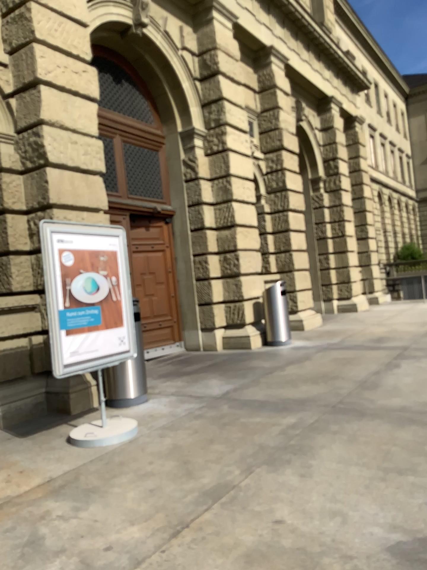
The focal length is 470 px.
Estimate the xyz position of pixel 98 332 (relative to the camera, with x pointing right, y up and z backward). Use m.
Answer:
(-1.13, -0.52, -4.62)

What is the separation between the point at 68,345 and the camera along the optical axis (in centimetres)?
429

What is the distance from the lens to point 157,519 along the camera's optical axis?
277 centimetres

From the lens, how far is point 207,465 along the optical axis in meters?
3.50

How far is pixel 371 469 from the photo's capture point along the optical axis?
10.3ft

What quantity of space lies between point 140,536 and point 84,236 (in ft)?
9.22

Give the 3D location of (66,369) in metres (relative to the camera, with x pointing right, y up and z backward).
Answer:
(-1.34, -0.83, -4.28)

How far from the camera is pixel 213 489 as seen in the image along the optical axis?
307 centimetres

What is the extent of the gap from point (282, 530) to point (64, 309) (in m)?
2.72

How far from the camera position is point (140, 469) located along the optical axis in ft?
11.7

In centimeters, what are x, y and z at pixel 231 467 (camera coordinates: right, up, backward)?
(14, -137, -340)

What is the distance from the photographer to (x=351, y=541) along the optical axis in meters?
2.37

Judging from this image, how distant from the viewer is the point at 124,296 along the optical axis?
4.95 metres

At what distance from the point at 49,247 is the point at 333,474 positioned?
2969 mm

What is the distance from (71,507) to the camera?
303 cm
